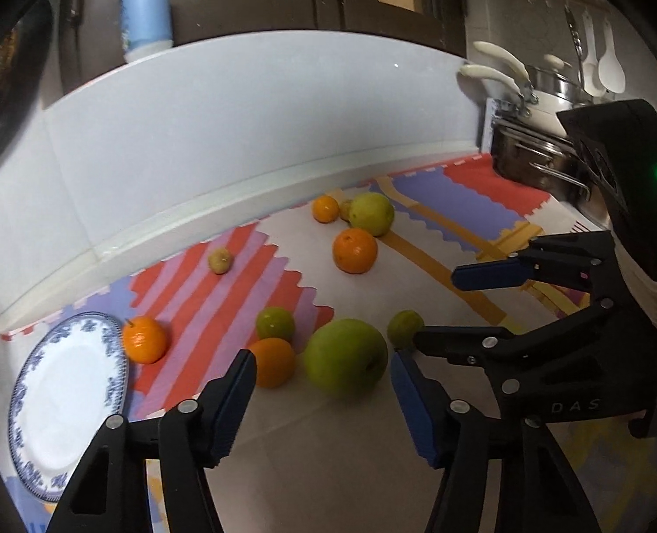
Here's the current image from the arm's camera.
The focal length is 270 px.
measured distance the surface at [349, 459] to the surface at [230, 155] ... 12.5 inches.
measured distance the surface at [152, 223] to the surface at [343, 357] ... 10.7 inches.
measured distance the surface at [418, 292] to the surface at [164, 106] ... 12.5 inches.
